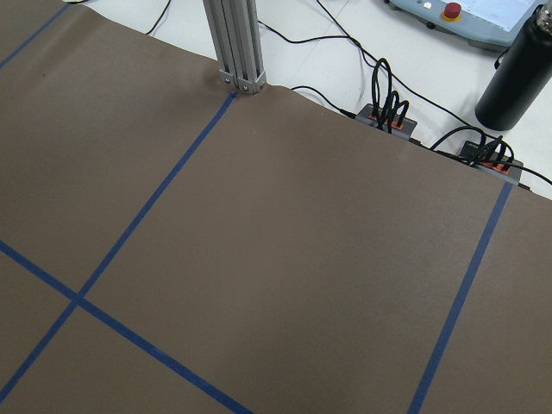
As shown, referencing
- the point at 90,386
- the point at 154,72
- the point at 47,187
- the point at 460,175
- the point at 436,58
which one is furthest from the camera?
the point at 436,58

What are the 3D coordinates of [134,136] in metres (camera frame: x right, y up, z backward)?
(-0.210, 0.102, -0.588)

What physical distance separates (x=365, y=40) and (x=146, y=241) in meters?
0.576

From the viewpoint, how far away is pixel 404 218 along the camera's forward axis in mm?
503

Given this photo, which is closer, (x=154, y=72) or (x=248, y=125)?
(x=248, y=125)

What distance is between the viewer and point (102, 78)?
644 millimetres

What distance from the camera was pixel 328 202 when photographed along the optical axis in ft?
1.707

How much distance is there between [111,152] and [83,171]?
0.155ft

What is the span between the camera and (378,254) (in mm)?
486

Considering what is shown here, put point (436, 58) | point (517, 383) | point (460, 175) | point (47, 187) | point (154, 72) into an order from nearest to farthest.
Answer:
point (517, 383), point (460, 175), point (47, 187), point (154, 72), point (436, 58)

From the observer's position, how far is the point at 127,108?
612 millimetres

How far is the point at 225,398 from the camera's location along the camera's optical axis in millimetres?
428

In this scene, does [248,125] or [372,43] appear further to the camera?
[372,43]

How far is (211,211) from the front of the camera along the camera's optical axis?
52.6 centimetres

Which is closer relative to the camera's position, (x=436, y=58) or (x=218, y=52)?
(x=218, y=52)

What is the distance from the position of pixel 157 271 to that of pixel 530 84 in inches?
23.06

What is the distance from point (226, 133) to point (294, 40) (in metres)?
0.334

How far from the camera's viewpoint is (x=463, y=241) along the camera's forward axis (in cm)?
48.5

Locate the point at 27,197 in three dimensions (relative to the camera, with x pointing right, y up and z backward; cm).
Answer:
(-34.8, 1.2, -55.5)

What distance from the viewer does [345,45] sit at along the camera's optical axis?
78.5cm

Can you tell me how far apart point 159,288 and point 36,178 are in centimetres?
25.9

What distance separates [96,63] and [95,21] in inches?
3.97

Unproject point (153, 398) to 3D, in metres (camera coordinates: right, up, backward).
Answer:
(-0.133, -0.210, -0.432)
